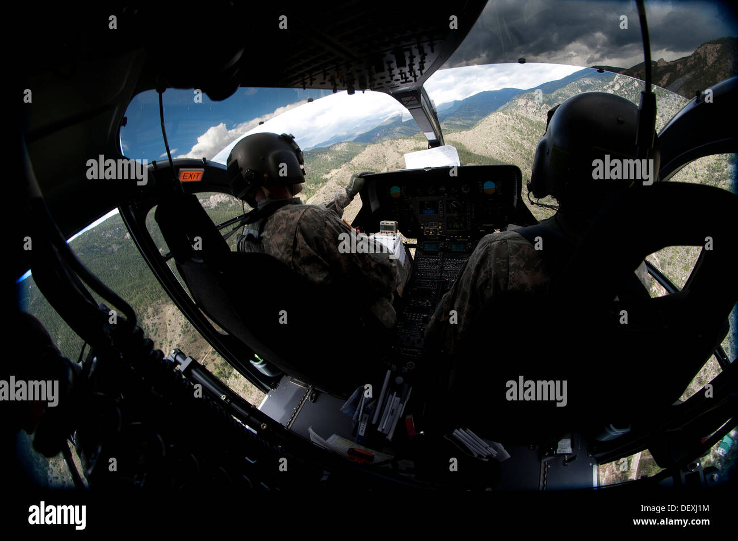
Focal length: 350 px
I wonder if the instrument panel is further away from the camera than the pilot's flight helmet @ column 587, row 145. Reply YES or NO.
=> YES
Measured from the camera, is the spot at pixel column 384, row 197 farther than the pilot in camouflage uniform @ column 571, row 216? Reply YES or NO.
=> YES
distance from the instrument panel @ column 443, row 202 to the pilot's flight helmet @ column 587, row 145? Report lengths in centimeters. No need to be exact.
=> 137 centimeters
